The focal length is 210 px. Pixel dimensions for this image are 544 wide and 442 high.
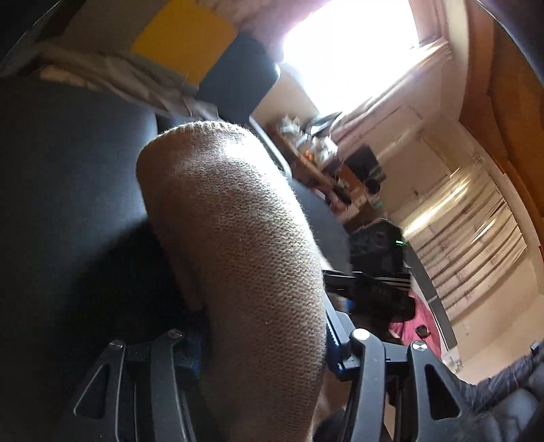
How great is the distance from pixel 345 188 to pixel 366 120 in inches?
28.50

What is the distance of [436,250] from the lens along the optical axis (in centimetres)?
220.7

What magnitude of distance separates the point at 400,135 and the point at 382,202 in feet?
3.38

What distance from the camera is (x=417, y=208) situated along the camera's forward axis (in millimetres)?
2391

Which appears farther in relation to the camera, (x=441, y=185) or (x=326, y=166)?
(x=441, y=185)

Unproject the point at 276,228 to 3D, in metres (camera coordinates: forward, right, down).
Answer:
(0.080, 0.003, -0.002)

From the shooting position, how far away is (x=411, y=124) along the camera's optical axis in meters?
2.07

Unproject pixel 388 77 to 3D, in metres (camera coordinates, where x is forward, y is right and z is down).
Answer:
(1.204, 1.053, -1.388)

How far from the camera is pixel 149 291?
121mm

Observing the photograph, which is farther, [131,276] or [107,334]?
[131,276]

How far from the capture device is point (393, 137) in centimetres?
219.8

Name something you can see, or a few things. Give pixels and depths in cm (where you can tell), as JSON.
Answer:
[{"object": "black table", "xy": [68, 170]}, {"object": "cluttered shelf", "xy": [316, 160], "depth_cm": 154.1}, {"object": "curtain", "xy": [476, 238]}, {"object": "bright window", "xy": [349, 50]}, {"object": "beige knitted garment", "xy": [238, 254], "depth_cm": 7.5}]

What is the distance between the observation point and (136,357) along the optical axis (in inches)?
2.36

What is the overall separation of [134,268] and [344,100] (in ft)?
6.35

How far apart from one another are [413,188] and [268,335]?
321.3 cm

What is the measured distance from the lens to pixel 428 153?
221.3 cm

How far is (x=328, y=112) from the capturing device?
4.897 ft

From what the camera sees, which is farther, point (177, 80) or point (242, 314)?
point (177, 80)
